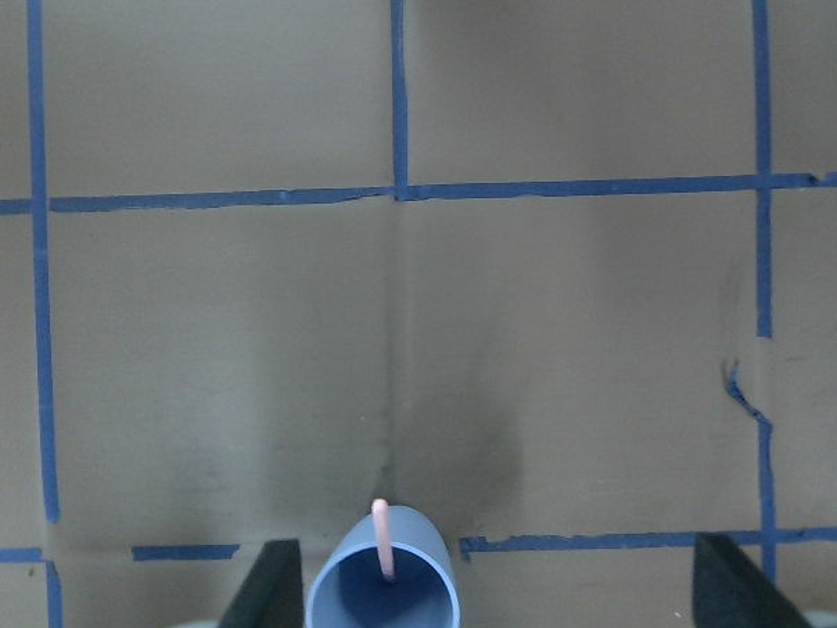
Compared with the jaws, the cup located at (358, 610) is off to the left.
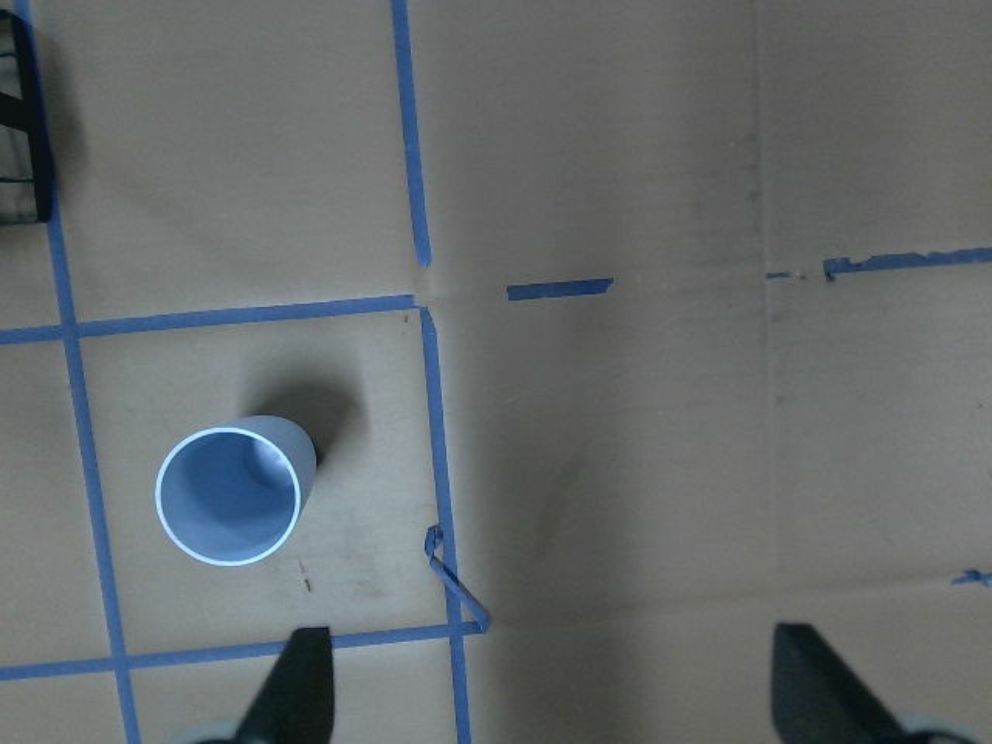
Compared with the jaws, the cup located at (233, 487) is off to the left.
